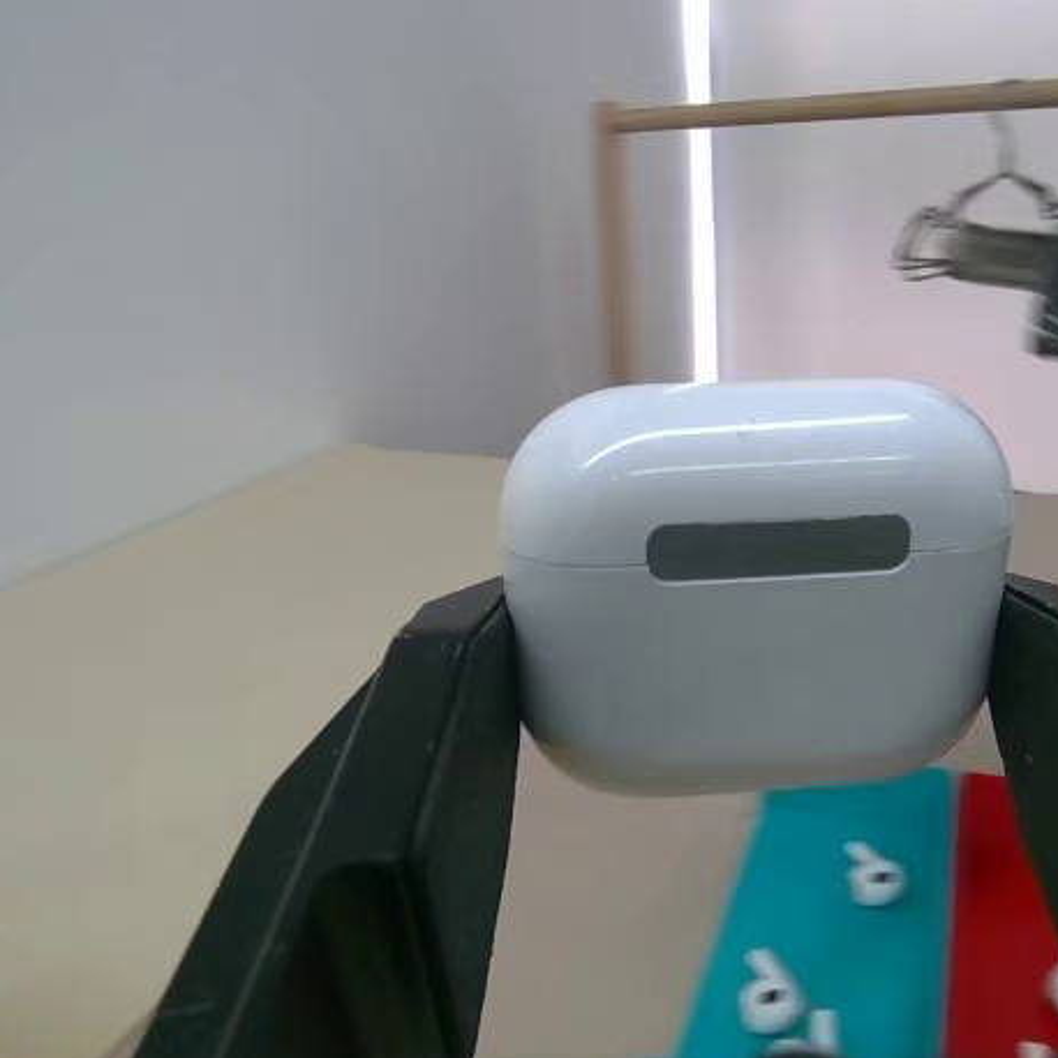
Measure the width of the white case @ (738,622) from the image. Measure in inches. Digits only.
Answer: 1.9
